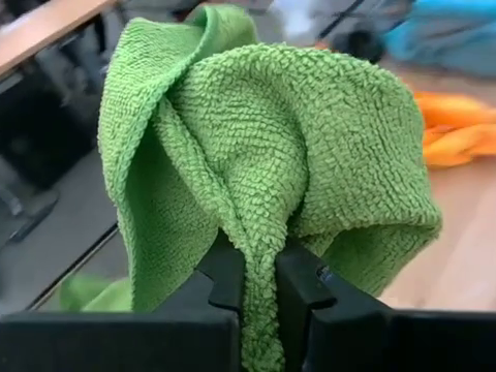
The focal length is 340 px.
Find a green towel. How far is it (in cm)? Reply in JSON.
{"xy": [259, 311], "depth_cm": 8.3}
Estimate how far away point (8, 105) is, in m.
2.143
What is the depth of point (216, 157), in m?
0.098
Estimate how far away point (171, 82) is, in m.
0.098
